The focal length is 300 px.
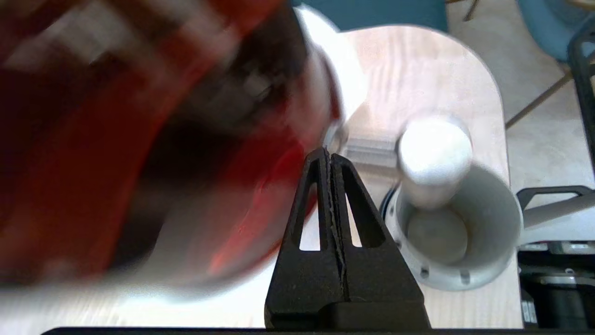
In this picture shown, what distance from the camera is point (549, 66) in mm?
1082

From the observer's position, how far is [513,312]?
296 mm

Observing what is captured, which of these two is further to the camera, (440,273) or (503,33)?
(503,33)

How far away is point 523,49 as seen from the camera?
1.13 meters

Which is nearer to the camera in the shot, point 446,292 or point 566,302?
point 446,292

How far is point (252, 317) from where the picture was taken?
1.296 feet

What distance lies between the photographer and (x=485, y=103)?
37.4cm

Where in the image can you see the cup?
(484,232)

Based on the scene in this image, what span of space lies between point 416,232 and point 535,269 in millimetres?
745

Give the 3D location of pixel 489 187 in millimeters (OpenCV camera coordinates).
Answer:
(145, 12, 230)

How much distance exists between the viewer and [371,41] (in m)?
0.47

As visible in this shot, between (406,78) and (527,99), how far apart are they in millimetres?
931

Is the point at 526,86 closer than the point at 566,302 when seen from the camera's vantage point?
No

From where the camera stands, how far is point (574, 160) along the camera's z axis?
0.96m

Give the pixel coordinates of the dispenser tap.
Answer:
(433,157)

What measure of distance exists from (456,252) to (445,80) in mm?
231

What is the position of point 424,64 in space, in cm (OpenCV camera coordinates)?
(17.4, -14.7, 41.8)

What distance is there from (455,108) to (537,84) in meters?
0.97

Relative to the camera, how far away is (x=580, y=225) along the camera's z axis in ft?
2.35
